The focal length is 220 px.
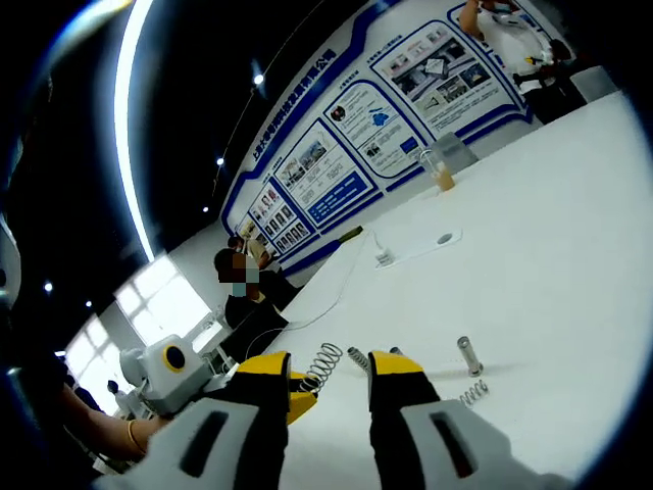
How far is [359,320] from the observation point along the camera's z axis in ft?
1.406

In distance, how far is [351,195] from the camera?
2.552m

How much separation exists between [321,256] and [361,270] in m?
2.846

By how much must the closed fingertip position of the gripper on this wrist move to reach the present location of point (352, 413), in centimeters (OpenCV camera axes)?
(2.5, 14.9, 9.6)

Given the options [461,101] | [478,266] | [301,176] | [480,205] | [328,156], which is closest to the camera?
[478,266]

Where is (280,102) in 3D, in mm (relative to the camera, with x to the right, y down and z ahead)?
(-641, -1917, 2198)

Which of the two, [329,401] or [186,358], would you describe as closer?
[186,358]

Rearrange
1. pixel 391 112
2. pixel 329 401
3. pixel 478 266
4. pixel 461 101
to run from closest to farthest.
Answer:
pixel 329 401 < pixel 478 266 < pixel 461 101 < pixel 391 112

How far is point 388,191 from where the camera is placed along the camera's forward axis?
2.276 meters

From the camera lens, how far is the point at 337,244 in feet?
10.412

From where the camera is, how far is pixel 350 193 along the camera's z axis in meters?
2.544

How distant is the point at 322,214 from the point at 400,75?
2072 mm

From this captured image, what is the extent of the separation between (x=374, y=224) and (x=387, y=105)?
1.450 meters

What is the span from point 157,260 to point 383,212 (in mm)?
4571

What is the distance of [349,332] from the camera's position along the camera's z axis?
1.353ft

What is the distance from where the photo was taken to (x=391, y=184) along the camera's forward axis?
2.206 metres

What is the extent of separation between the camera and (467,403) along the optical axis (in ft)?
0.436

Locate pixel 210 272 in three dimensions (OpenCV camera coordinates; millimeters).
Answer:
(-2669, 434, 4250)

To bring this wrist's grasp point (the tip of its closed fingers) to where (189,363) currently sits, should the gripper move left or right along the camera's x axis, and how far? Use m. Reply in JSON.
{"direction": "left", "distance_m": 0.143}

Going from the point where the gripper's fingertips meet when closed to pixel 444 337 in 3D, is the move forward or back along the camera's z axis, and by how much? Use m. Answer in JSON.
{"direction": "forward", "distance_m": 0.110}

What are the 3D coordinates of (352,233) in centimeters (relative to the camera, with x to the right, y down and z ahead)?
(12.4, -10.8, 118.6)

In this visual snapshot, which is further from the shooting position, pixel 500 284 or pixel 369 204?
pixel 369 204

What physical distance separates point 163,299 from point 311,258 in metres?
3.285

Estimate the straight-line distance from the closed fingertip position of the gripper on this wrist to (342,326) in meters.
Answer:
0.343

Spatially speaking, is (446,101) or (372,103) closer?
(446,101)

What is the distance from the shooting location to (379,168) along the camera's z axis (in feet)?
7.111

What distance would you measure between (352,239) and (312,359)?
2.718 feet
